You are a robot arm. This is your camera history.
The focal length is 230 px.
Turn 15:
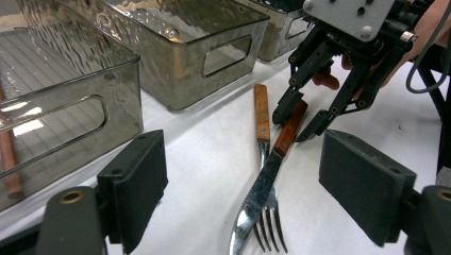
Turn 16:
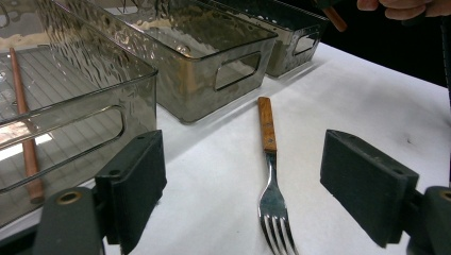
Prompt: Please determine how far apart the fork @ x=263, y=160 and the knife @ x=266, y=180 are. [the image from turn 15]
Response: Approximately 23 mm.

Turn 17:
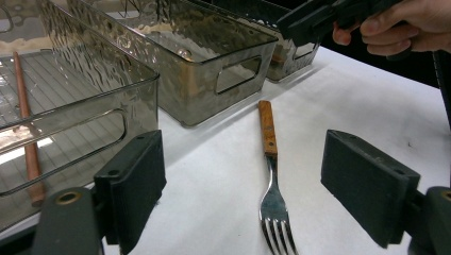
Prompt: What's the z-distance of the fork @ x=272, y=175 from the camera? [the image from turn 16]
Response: Maybe 209 mm.

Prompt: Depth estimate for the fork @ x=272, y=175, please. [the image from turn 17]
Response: It's roughly 212 mm from the lens.

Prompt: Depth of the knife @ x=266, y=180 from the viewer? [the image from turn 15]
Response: The camera is 191 mm from the knife @ x=266, y=180.

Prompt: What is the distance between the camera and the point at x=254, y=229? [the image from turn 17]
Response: Close to 174 mm.

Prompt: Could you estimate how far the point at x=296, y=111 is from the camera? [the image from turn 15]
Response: 258 mm or so.

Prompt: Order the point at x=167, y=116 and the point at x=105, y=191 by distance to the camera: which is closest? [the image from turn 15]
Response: The point at x=105, y=191, I think.

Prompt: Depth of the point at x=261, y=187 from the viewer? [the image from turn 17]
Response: It's about 205 mm away.

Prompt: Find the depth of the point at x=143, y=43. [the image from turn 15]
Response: Approximately 214 mm.

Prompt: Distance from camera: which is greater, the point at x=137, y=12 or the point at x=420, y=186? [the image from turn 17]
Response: My answer is the point at x=137, y=12.

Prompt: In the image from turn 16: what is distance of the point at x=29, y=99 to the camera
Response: Around 235 mm.

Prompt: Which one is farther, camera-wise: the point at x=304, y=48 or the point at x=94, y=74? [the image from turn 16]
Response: The more distant is the point at x=304, y=48.

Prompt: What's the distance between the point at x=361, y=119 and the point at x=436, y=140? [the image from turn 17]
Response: 104 mm or so.

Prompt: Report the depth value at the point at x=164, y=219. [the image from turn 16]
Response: The depth is 166 mm.

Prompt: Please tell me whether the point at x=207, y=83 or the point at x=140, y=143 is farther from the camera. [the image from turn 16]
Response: It's the point at x=207, y=83.

